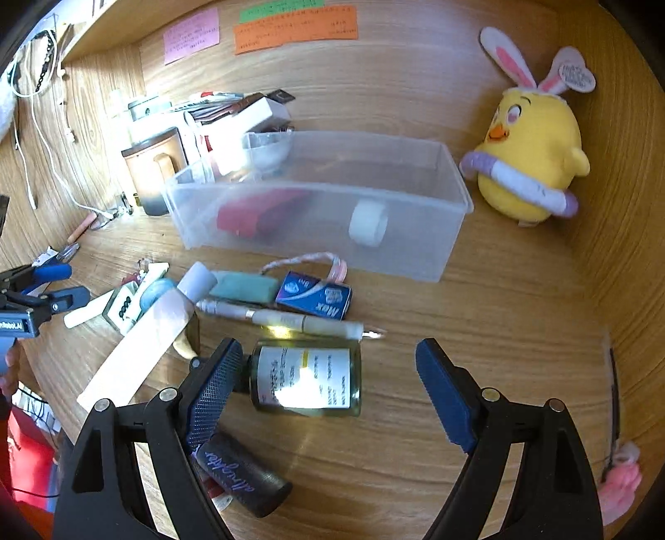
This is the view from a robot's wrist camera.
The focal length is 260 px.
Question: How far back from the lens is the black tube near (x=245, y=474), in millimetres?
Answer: 83 millimetres

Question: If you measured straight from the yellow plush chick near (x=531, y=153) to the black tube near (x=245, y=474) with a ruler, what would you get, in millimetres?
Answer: 337 millimetres

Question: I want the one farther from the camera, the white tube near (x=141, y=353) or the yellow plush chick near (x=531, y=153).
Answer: The yellow plush chick

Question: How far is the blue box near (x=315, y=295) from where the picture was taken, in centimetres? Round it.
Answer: 18 centimetres

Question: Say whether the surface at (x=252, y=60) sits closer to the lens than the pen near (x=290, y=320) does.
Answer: No

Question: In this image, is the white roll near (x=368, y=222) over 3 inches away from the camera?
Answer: Yes

